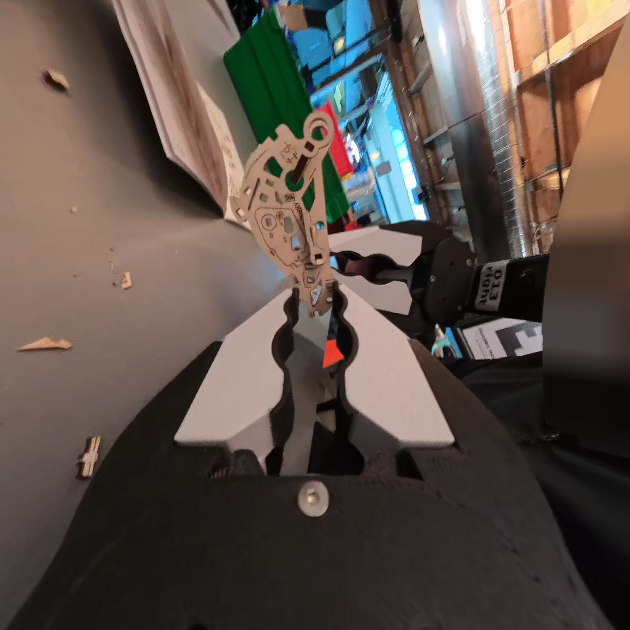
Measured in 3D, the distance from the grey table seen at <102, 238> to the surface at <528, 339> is 786 mm.
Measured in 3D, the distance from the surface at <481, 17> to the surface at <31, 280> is 4601 mm.
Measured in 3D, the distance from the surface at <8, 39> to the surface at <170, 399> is 166 mm.
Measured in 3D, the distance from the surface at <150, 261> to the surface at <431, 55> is 5071 mm.
